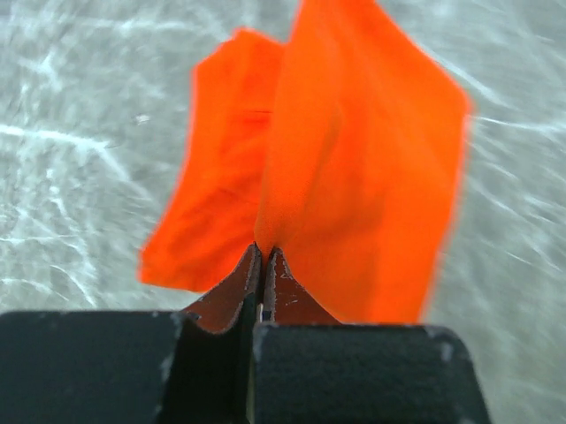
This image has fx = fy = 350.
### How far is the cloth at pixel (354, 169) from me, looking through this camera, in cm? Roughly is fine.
28 centimetres

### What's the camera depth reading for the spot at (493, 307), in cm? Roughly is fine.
29 centimetres

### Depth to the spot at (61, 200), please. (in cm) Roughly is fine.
28 centimetres

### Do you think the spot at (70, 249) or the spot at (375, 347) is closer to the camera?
the spot at (375, 347)

